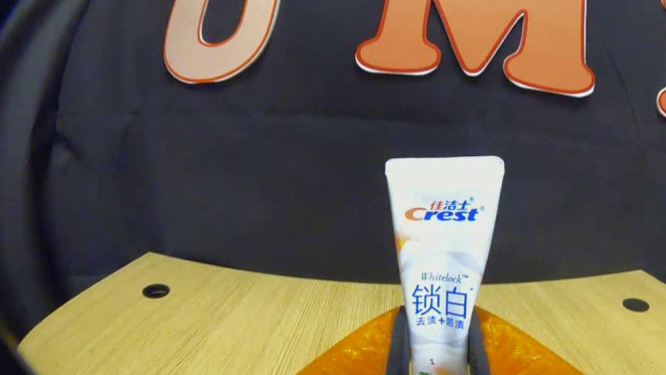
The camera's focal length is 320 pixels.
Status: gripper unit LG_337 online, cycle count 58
Input: please estimate depth for the white toothpaste tube at pixel (444, 269)
Use millimeters. No need to be exact.
Output: ~104 millimeters.
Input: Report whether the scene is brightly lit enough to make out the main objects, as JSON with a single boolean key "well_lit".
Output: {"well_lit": true}
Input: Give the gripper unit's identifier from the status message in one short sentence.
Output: The gripper unit's identifier is LG_337.
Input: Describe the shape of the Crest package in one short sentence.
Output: It is a tube with a wide, flat top edge that narrows towards the bottom.
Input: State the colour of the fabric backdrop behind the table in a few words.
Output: Very dark, black or navy
